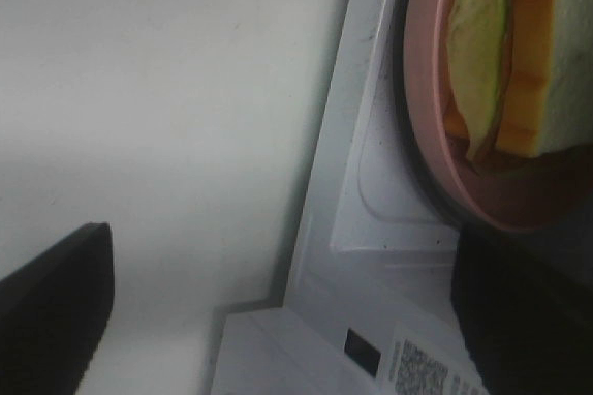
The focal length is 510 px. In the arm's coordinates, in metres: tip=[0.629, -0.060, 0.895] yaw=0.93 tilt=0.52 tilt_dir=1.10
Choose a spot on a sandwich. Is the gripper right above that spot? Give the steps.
Sandwich: pixel (539, 23)
Going straight down, the gripper lands at: (123, 116)
Offset right in the image ≈ 0.196 m
Offset up in the image ≈ 0.042 m
Image right, in the arm's axes = (cos(yaw), sin(yaw)) = (cos(0.93), sin(0.93)) = (0.598, 0.802)
Image up, in the arm's axes = (-sin(yaw), cos(yaw)) = (-0.802, 0.598)
Move = offset right × image right + offset up × image up = 0.196 × (0.598, 0.802) + 0.042 × (-0.802, 0.598) = (0.084, 0.182) m
New position = tip + move = (0.629, -0.060) + (0.084, 0.182) = (0.713, 0.122) m
Distance to move = √(0.084² + 0.182²) = 0.200 m
Lined up (within 0.02 m)? 0.200 ≥ 0.02, so no
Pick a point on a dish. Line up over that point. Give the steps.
Dish: pixel (427, 116)
Going straight down, the gripper lands at: (123, 116)
Offset right in the image ≈ 0.125 m
Offset up in the image ≈ 0.001 m
Image right, in the arm's axes = (cos(yaw), sin(yaw)) = (cos(0.93), sin(0.93)) = (0.598, 0.802)
Image up, in the arm's axes = (-sin(yaw), cos(yaw)) = (-0.802, 0.598)
Move = offset right × image right + offset up × image up = 0.125 × (0.598, 0.802) + 0.001 × (-0.802, 0.598) = (0.074, 0.101) m
New position = tip + move = (0.629, -0.060) + (0.074, 0.101) = (0.703, 0.041) m
Distance to move = √(0.074² + 0.101²) = 0.125 m
Already lined up (within 0.02 m)? 0.125 ≥ 0.02, so no
